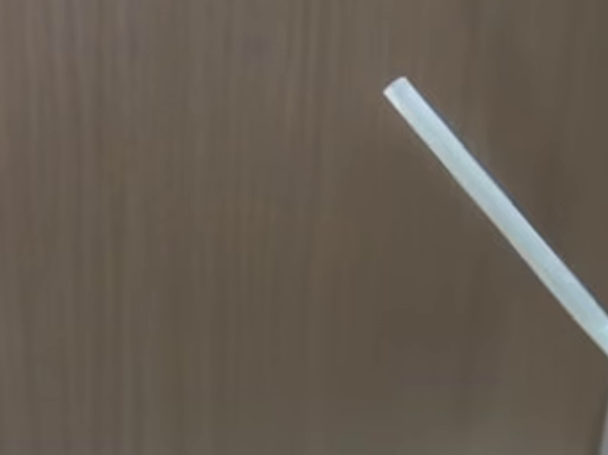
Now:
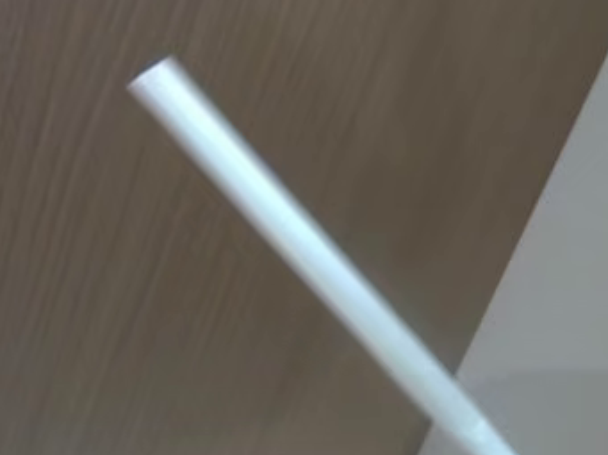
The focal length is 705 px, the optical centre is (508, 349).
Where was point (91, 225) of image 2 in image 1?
[290, 310]
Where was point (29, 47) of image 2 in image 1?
[224, 199]
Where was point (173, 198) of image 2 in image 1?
[341, 275]
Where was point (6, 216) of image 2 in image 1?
[235, 318]
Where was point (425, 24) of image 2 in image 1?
[500, 76]
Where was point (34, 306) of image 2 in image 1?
[266, 377]
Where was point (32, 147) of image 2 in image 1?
[241, 266]
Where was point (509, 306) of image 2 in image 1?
out of view
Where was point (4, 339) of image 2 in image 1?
[253, 406]
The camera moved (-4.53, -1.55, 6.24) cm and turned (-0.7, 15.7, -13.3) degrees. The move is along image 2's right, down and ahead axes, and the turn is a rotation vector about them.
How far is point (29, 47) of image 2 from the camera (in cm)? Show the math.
Match in image 1: (224, 199)
Lens distortion: too large to triangulate
Depth by eye ≈ 25.8 cm
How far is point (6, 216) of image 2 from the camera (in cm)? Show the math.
Match in image 1: (235, 318)
Lens distortion: too large to triangulate
Depth by eye ≈ 28.3 cm
